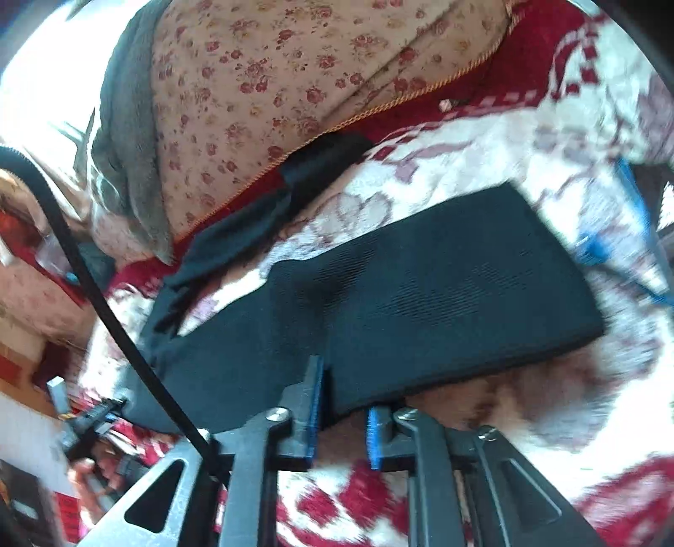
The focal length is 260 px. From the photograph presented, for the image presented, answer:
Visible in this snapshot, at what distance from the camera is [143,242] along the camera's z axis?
0.559 metres

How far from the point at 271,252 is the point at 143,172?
1.599 feet

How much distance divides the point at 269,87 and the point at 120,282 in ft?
2.364

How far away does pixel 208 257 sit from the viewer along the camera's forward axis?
285 millimetres

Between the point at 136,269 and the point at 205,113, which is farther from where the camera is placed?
the point at 136,269

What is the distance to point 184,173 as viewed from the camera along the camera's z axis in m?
0.432

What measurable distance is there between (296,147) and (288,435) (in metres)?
0.404

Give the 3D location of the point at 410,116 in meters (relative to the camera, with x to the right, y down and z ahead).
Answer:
(0.091, -0.234, 0.265)

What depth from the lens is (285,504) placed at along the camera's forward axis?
0.116 metres

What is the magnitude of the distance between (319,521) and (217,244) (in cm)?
28.8

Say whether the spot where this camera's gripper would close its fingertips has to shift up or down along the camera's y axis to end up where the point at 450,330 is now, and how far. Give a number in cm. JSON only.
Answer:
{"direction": "up", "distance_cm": 2.4}

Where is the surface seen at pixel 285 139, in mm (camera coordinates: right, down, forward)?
(-85, -253, 352)

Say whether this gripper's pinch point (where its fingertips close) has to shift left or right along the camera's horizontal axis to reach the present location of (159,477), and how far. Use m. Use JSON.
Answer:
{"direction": "left", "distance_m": 0.050}

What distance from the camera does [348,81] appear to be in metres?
0.273

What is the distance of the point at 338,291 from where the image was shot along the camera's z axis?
0.467 feet

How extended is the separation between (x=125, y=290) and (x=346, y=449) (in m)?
0.796

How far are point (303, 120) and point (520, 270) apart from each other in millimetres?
375

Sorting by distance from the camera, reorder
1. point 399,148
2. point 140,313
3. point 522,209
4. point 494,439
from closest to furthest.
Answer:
point 494,439, point 522,209, point 399,148, point 140,313

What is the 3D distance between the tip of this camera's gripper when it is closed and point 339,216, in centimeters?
12.6

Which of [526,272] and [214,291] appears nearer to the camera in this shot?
[526,272]

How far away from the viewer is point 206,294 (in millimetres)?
297

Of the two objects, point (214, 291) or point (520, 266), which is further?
point (214, 291)

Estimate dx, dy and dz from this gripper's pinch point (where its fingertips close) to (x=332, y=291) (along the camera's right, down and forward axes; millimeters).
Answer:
(-5, -40, 15)

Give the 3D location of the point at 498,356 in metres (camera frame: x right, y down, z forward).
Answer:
(0.057, 0.020, 0.078)

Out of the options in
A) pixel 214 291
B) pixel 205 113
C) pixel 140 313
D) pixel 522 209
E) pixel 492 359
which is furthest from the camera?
pixel 140 313

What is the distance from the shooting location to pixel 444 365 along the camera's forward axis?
0.089 metres

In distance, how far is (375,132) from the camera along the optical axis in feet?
0.938
